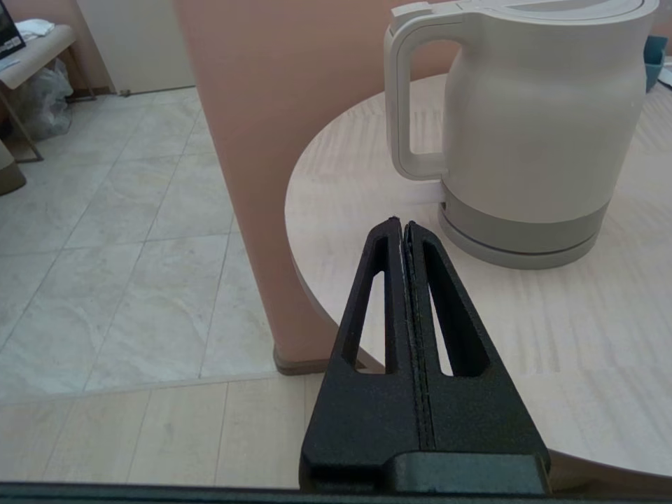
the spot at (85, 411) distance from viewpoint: 3.9 feet.
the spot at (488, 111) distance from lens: 1.0 feet.
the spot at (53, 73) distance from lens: 7.7 feet.
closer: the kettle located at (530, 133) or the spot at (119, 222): The kettle located at (530, 133).
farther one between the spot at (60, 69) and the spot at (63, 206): The spot at (60, 69).
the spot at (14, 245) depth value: 5.7 feet.
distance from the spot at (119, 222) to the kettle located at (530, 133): 5.8 feet.
